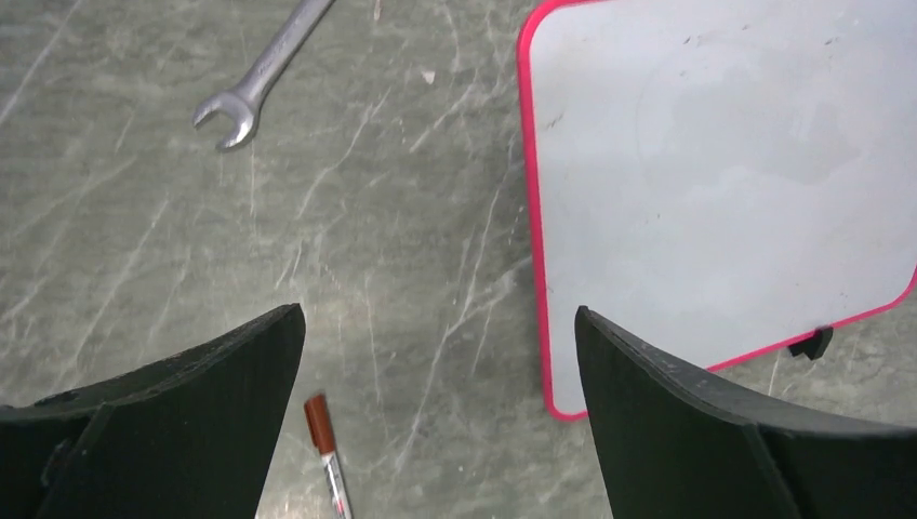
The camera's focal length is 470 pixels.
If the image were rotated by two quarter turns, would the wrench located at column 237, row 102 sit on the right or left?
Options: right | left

right

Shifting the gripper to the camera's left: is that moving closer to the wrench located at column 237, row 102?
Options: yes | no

yes

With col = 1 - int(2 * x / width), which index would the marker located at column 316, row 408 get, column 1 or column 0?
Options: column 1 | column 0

column 1

